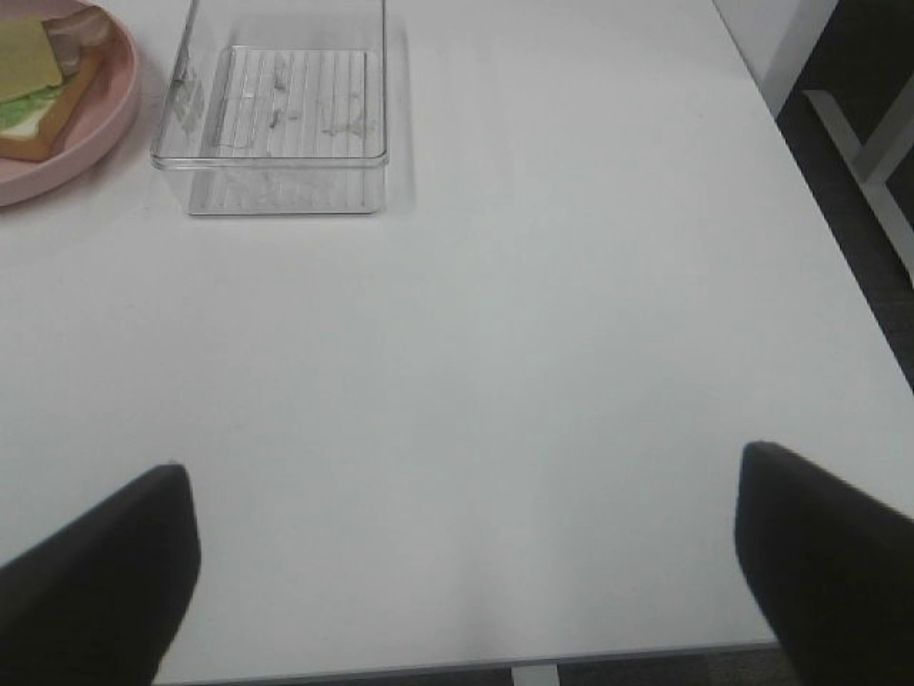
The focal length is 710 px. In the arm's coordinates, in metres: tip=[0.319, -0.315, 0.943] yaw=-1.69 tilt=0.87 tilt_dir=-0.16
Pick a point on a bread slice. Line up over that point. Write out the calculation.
Bread slice: at (33, 149)
Spot straight below the gripper: (417, 630)
Error right in the picture ≈ -0.239 m
Error up in the picture ≈ 0.274 m
Picture right, in the arm's axes = (cos(yaw), sin(yaw)) = (cos(-1.69), sin(-1.69)) = (-0.119, -0.993)
Picture up, in the arm's axes = (-sin(yaw), cos(yaw)) = (0.993, -0.119)
Move = error right × picture right + error up × picture up = -0.239 × (-0.119, -0.993) + 0.274 × (0.993, -0.119) = (0.301, 0.205) m
New position = tip + move = (0.319, -0.315) + (0.301, 0.205) = (0.620, -0.110) m
Distance to move = √(0.301² + 0.205²) = 0.364 m
Lined up before the move (within 0.02 m)? 0.364 ≥ 0.02, so no
